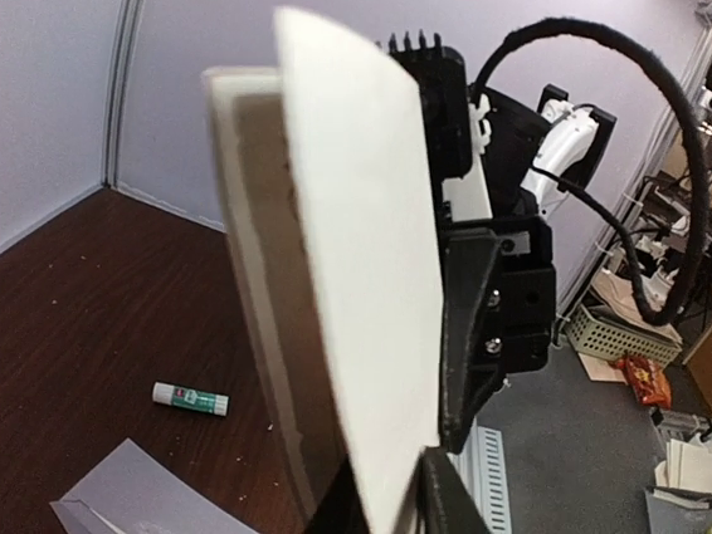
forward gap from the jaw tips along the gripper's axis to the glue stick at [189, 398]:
9.8 inches
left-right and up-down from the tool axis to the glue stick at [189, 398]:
left by 9.4 inches, down by 9.7 inches
